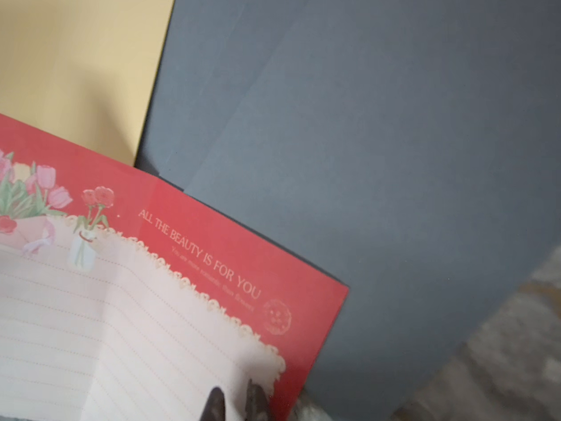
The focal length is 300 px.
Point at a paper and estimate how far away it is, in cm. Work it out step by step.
Location: (82, 299)
Endpoints: (41, 420), (154, 177)
Apparent size = √((154 - 41)² + (420 - 177)²) = 268 px
Physical size ≈ 11.8 cm
Depth = focal length · physical size / apparent size = 300 · 11.8 / 268 = 13.2 cm
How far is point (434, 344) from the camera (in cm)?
7.2
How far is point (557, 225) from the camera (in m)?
0.06
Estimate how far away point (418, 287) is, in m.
0.07
